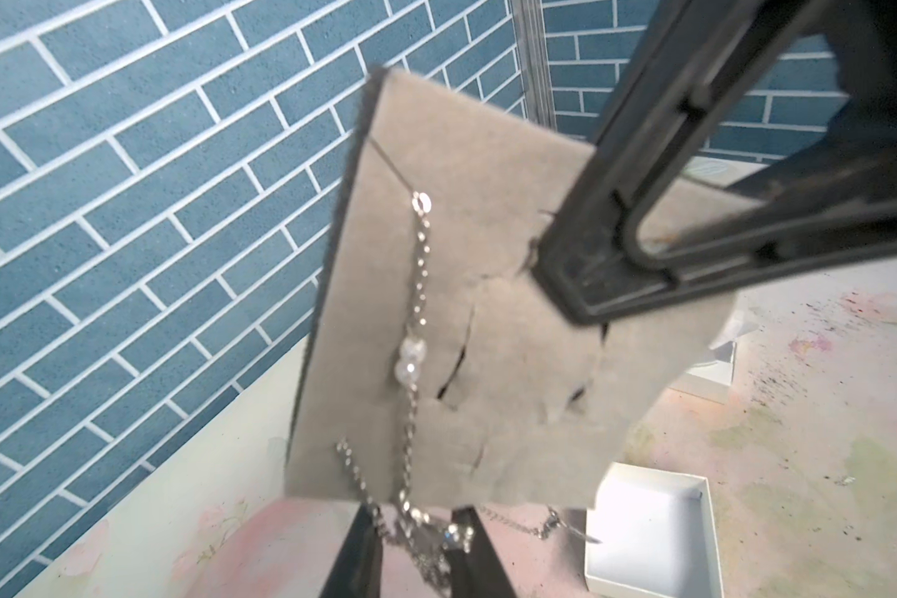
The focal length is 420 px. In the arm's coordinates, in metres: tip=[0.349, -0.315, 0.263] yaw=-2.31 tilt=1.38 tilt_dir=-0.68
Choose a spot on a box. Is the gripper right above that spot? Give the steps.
Box: at (654, 559)
Spot straight below the gripper: (414, 503)
Offset right in the image ≈ 0.085 m
Offset up in the image ≈ 0.063 m (as if seen from straight overhead; perspective puts the point's pixel below the landing spot)
Image right, in the arm's axes = (cos(yaw), sin(yaw)) = (cos(-2.31), sin(-2.31)) = (-0.674, -0.739)
Image up, in the arm's axes = (-sin(yaw), cos(yaw)) = (0.739, -0.674)
Move = offset right * image right + offset up * image up = 0.085 * (-0.674, -0.739) + 0.063 * (0.739, -0.674) = (-0.011, -0.105) m
Target = tip + move = (0.349, -0.315) + (-0.011, -0.105) = (0.338, -0.420) m
Distance to move = sqrt((-0.011)^2 + (-0.105)^2) = 0.106 m
Lined up (within 0.02 m)? 0.106 >= 0.02, so no
